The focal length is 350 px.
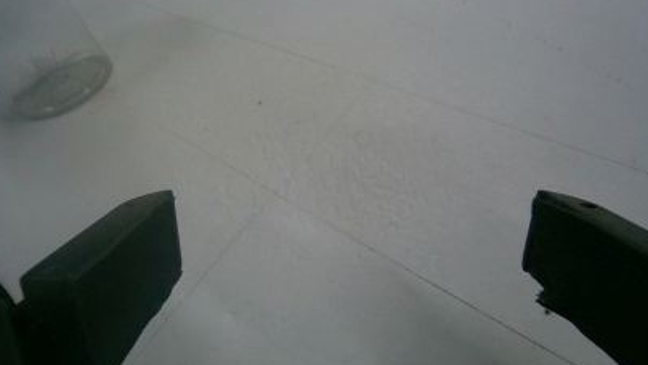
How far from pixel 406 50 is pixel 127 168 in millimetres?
182

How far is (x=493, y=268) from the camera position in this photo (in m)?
0.139

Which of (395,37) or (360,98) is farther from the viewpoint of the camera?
(395,37)

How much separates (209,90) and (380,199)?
0.136 meters

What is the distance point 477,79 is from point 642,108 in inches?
3.03

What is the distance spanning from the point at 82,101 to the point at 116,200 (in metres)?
0.101

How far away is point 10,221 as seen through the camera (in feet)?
0.604

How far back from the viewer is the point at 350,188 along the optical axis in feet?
0.554

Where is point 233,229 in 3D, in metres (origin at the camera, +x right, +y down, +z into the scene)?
(-0.043, 0.022, 0.165)

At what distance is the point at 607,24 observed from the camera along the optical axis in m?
0.208

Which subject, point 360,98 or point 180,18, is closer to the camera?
point 360,98

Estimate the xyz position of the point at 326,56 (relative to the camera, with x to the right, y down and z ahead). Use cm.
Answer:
(0.1, -8.2, 22.8)

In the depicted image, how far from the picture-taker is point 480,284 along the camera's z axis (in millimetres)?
137

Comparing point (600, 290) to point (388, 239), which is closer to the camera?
point (600, 290)

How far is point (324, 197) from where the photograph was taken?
16.8 centimetres

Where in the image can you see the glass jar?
(47, 64)

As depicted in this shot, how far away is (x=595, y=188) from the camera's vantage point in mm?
152

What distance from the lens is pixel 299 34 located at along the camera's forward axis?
246 millimetres
